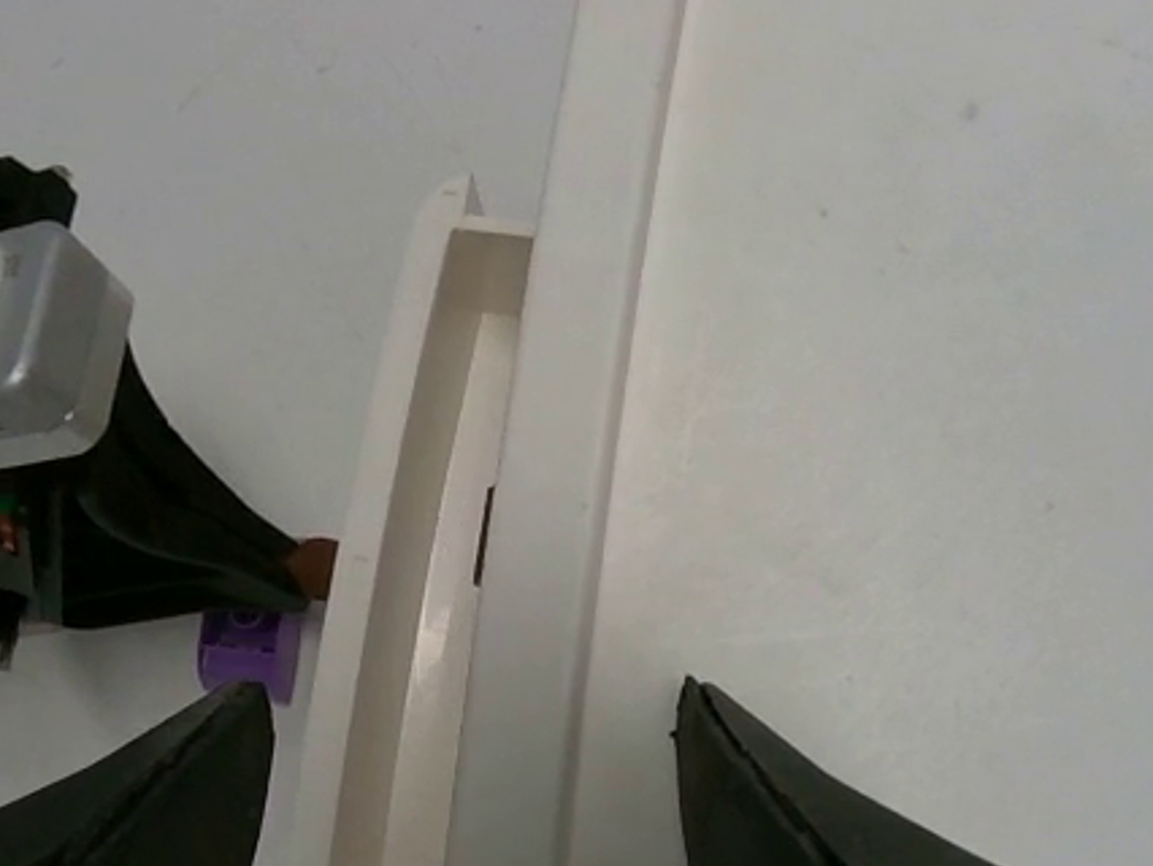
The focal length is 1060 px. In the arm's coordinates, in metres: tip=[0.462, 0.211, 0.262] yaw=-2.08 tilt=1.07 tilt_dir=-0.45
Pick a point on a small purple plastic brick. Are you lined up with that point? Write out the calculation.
Small purple plastic brick: at (242, 642)
Going straight down, the gripper lands at: (472, 707)
Offset right in the image ≈ -0.122 m
Offset up in the image ≈ 0.041 m
Image right, in the arm's axes = (cos(yaw), sin(yaw)) = (cos(-2.08), sin(-2.08)) = (-0.487, -0.873)
Image up, in the arm's axes = (-sin(yaw), cos(yaw)) = (0.873, -0.487)
Move = offset right · image right + offset up · image up = -0.122 · (-0.487, -0.873) + 0.041 · (0.873, -0.487) = (0.095, 0.087) m
New position = tip + move = (0.462, 0.211) + (0.095, 0.087) = (0.557, 0.298) m
Distance to move = √(0.095² + 0.087²) = 0.129 m
Lined up (within 0.02 m)? 0.129 ≥ 0.02, so no
